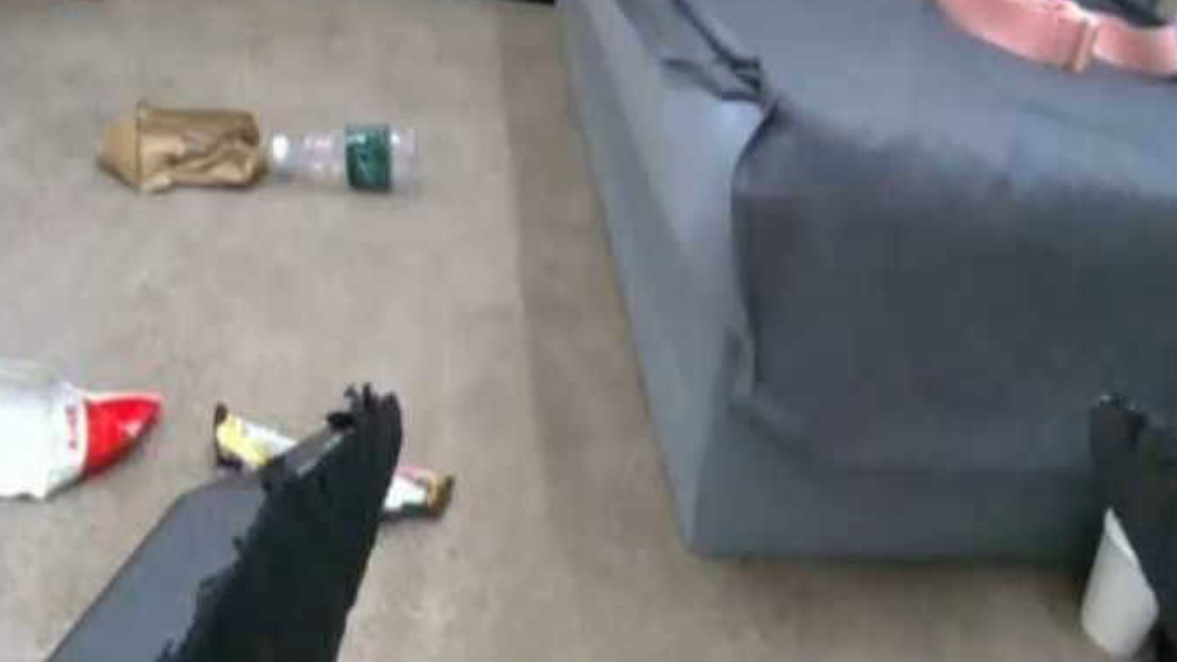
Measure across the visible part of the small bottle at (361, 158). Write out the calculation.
Real size ≈ 18.3 cm
Opposite edges: (268, 158), (415, 158)
Apparent size = 415 - 268 = 147 px
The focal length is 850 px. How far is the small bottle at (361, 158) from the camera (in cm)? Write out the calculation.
Distance = focal length · real size / apparent size = 850 · 18.3 / 147 = 105.8 cm
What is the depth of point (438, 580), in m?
0.670
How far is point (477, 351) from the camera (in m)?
0.909
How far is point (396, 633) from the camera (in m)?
0.628
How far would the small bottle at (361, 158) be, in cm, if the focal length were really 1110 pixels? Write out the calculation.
Distance = focal length · real size / apparent size = 1110 · 18.3 / 147 = 138.2 cm
